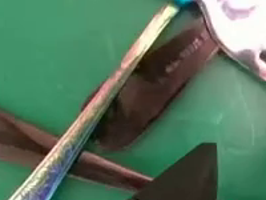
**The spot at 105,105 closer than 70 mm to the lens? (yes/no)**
No

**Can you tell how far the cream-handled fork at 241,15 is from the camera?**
Approx. 139 mm

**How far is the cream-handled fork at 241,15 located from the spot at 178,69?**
Approx. 28 mm

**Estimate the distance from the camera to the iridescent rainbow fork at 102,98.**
Approx. 145 mm

